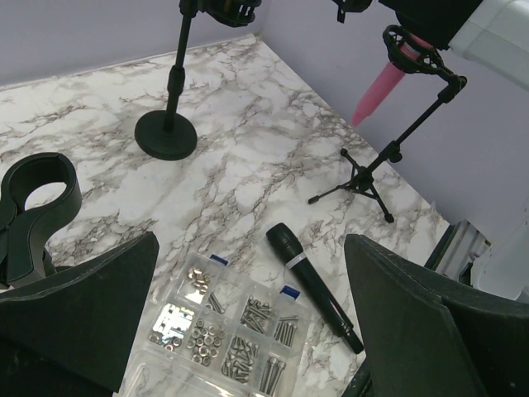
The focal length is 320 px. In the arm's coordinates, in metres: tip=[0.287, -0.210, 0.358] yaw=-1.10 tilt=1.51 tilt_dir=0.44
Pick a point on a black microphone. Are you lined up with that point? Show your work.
Black microphone: at (285, 244)
Going straight down, the gripper lands at: (167, 365)
Offset right in the picture: about 0.150 m
Offset up in the picture: about 0.178 m
Picture right, in the arm's axes = (cos(yaw), sin(yaw)) = (cos(-1.10), sin(-1.10)) = (0.454, -0.891)
Picture up, in the arm's axes = (-sin(yaw), cos(yaw)) = (0.891, 0.454)
Move = offset right * picture right + offset up * picture up = 0.150 * (0.454, -0.891) + 0.178 * (0.891, 0.454) = (0.227, -0.053) m
Goal = tip + move = (0.287, -0.210) + (0.227, -0.053) = (0.514, -0.263) m
Distance to move = sqrt(0.227^2 + (-0.053)^2) = 0.233 m
Lined up (within 0.02 m)? 0.233 >= 0.02, so no
